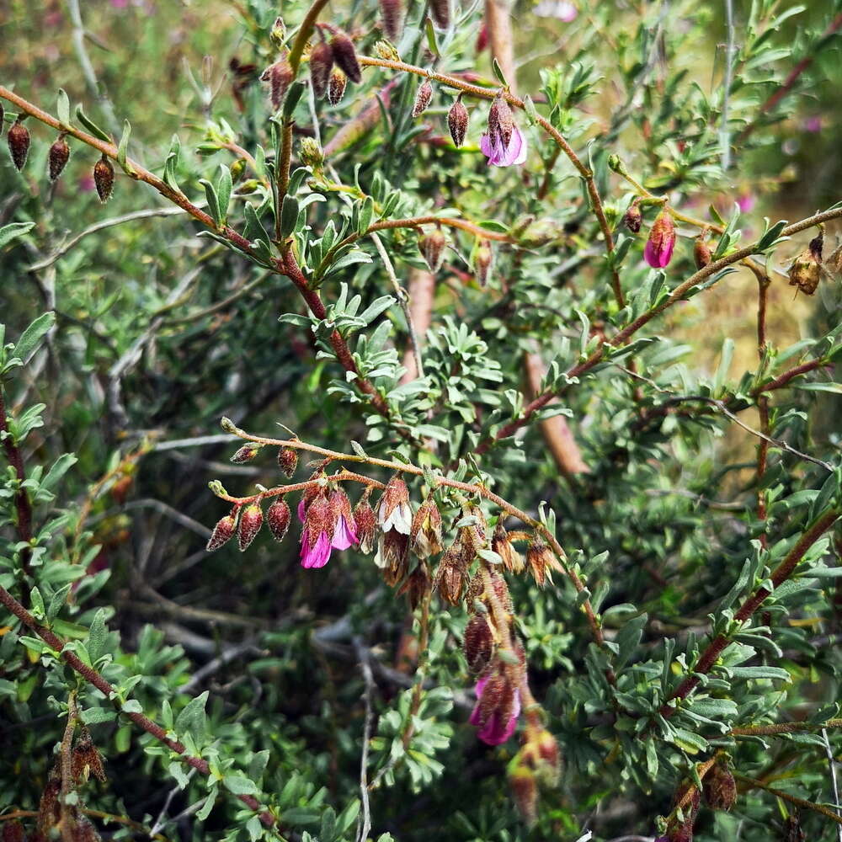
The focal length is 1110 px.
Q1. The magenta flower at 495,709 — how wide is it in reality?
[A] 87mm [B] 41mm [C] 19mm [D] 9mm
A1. D

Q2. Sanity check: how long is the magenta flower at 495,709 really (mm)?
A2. 14mm

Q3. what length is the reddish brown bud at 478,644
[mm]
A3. 12mm

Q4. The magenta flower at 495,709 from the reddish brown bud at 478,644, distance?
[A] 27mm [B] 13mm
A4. B

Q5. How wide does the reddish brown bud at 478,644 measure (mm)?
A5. 6mm

